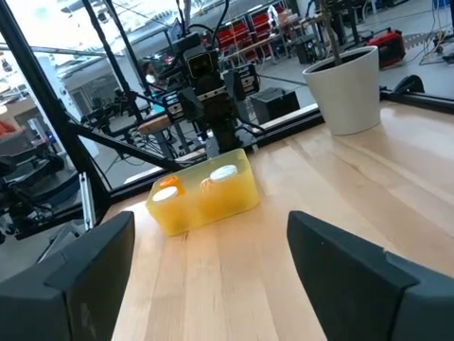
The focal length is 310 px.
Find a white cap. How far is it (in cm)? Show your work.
Position in the image: (225, 171)
Edge pixels: (211, 179), (235, 167)
Apparent span = sqrt((235 - 211)^2 + (179 - 167)^2) = 27 px
Real span: about 4.5 cm
Depth = focal length * real span / apparent span = 310 * 4.5 / 27 = 51.7 cm
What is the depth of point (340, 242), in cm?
7.7
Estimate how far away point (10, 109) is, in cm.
430.8
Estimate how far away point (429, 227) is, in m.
0.320
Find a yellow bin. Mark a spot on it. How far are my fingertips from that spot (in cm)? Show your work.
Where the fingertips would meet: at (218, 223), depth: about 10.9 cm
Yellow bin: at (215, 193), depth: about 49.2 cm
Ahead = object depth - fingertip depth = 49.2 - 10.9 = 38.3 cm
Right of the fingertips: about 3.2 cm
Down from the fingertips: about 1.8 cm
Total distance = sqrt(ahead^2 + right^2 + down^2) = sqrt(38.3^2 + 3.2^2 + 1.8^2) = 38.5 cm
